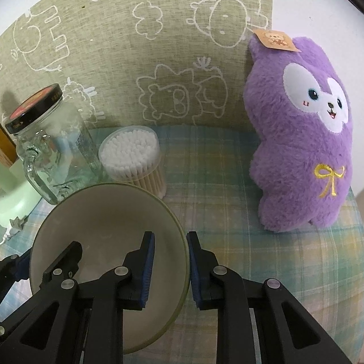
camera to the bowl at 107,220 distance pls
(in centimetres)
14.5 cm
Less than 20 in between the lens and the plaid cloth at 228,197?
yes
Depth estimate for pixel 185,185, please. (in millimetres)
211 mm
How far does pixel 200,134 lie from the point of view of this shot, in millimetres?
253 mm
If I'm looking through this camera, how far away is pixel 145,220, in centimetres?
13.5 cm
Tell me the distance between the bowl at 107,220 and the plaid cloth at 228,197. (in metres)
0.132 m
